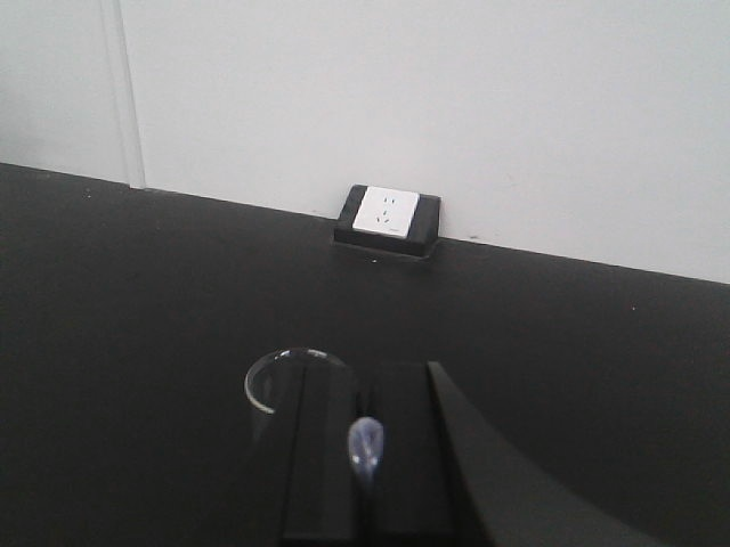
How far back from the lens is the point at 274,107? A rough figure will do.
91 centimeters
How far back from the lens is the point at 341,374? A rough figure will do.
11 centimeters
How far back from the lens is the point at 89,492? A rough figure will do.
43 centimeters
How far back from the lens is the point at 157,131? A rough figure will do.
100 centimeters
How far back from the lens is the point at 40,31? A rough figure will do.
100 centimeters
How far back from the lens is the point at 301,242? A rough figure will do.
86 centimeters
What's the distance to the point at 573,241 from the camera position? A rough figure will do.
84 centimeters
